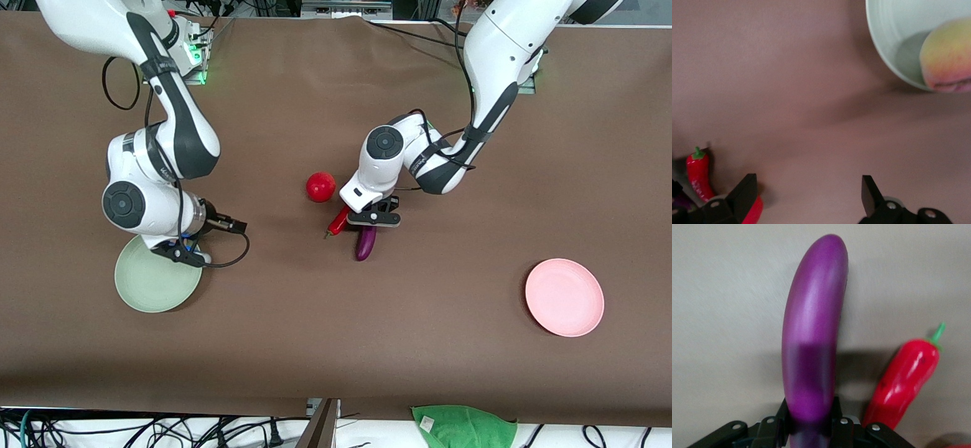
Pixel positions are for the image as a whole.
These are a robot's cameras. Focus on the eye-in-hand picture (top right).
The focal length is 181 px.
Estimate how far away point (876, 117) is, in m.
0.281
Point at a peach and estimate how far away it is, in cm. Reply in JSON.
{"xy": [947, 56], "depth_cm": 19.3}
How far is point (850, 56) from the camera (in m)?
0.245
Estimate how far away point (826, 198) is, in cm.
36.3
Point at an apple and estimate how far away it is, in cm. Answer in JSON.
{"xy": [757, 212], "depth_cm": 32.4}
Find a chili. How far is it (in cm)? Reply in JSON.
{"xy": [697, 177], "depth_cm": 33.1}
